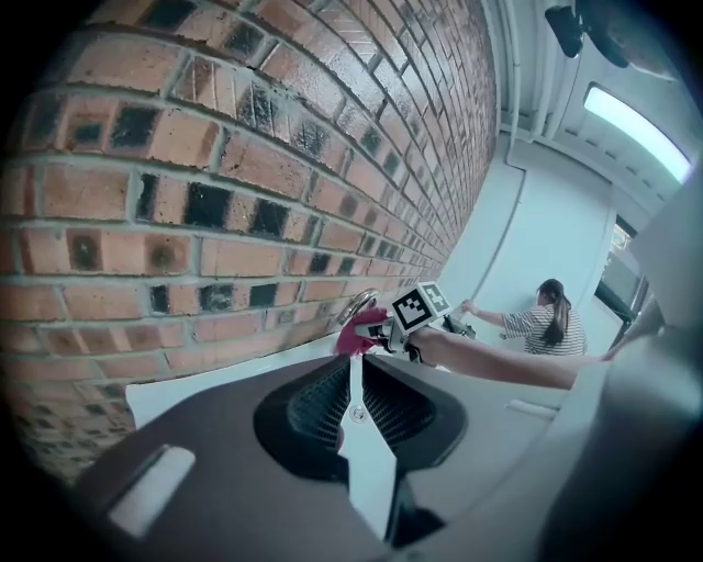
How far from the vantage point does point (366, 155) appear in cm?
24.2

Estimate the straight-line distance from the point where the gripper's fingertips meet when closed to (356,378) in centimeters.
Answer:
40.3

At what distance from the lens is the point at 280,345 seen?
1.108 feet

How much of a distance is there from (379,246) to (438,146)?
1.173 ft

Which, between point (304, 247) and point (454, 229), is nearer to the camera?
point (304, 247)

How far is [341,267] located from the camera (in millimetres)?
354

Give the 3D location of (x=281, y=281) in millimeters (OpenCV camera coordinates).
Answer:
(-117, 6, 260)

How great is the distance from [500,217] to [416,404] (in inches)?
70.40

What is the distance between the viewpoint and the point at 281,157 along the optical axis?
0.531ft

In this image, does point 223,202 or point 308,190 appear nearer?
point 223,202

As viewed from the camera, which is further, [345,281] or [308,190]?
[345,281]

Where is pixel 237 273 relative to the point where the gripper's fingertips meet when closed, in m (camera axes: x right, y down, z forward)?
(-0.163, -0.059, 0.088)

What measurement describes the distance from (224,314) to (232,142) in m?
0.224

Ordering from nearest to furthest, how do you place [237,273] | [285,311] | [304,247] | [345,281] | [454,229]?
[237,273], [304,247], [285,311], [345,281], [454,229]

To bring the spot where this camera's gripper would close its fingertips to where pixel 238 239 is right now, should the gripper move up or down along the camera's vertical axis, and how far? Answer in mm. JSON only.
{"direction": "up", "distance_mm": 101}

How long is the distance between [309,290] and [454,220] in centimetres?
98.5

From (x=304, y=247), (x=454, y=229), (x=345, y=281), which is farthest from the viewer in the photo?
(x=454, y=229)

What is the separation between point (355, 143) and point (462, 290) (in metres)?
1.538

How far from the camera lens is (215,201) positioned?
0.138m

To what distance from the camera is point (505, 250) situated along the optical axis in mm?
1130

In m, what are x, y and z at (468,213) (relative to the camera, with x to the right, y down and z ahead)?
(0.974, -0.544, 1.178)

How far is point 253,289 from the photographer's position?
22.7 centimetres

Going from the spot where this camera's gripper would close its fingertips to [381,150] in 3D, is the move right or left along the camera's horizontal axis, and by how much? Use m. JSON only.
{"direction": "right", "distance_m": 0.045}

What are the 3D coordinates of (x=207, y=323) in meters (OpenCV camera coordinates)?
(-0.212, 0.066, 0.191)

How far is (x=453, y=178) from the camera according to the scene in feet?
1.871

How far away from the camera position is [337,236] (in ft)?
0.984

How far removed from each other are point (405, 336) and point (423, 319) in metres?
0.062
